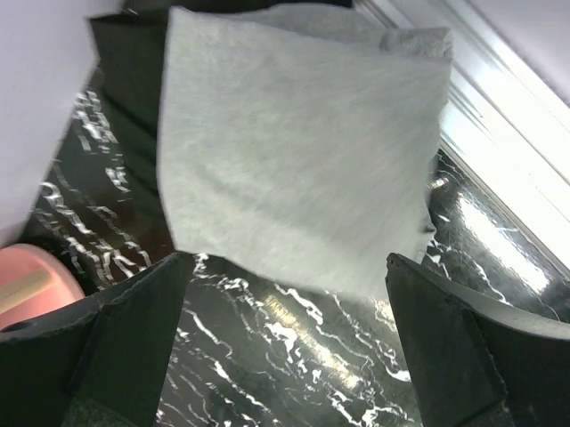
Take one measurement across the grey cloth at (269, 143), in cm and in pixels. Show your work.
Physical size ≈ 23.7 cm
Opposite edges: (159, 131), (430, 161)
Size in pixels = √((430 − 159)² + (161 − 131)²) = 273 px
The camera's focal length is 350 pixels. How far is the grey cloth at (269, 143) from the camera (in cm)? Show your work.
Depth = focal length × physical size / size in pixels = 350 × 23.7 / 273 = 30.4 cm
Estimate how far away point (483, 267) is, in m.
0.303
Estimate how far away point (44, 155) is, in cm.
42.0
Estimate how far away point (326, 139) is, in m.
0.287
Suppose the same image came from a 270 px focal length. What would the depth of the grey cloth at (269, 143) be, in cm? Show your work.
Depth = focal length × physical size / size in pixels = 270 × 23.7 / 273 = 23.4 cm
